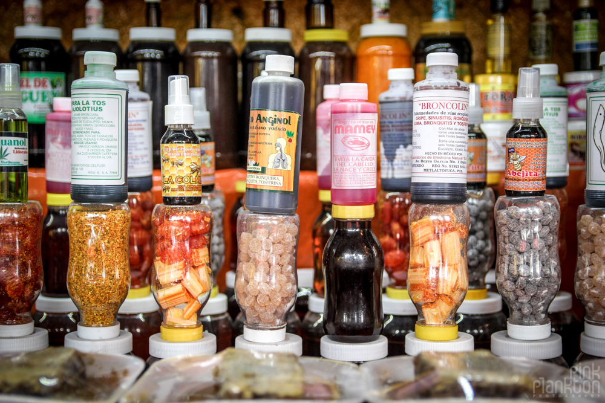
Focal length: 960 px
| closer to camera (the yellow label near [271, 150] vs the yellow bottle cap near [326, 35]) | the yellow label |
| the plastic bottle near [277, 142] → the green and white label near [98, 137] length | 0.204 m |
| depth of the pink liquid bottle near [353, 147] | 1.073 m |
| distance the yellow label near [271, 150] to the bottle cap near [526, 347] | 0.360 m |
| the green and white label near [98, 137] depth estimate | 1.085 m |
| the bottle cap near [526, 347] distance to camera | 1.079 m |
| the plastic bottle near [277, 142] depth | 1.062 m |
